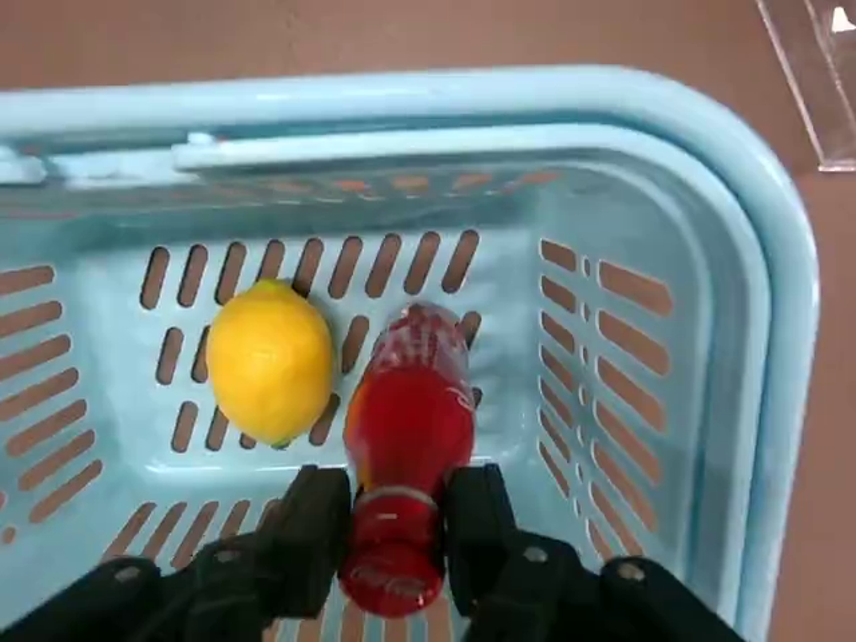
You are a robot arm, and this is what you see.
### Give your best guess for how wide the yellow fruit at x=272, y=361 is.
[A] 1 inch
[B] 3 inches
B

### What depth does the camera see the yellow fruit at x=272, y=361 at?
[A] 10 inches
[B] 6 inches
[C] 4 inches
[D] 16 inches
A

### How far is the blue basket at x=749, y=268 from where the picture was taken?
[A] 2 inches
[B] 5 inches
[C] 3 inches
B

